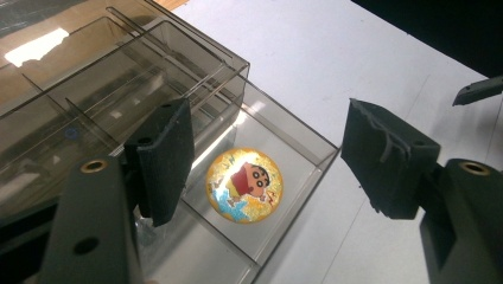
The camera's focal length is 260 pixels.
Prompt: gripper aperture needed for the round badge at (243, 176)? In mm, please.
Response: I'd put it at 41 mm.

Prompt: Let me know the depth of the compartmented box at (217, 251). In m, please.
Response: Approximately 0.20 m.

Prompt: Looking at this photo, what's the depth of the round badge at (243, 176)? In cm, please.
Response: 14 cm or so.

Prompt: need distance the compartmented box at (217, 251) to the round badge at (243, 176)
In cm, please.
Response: About 9 cm apart.

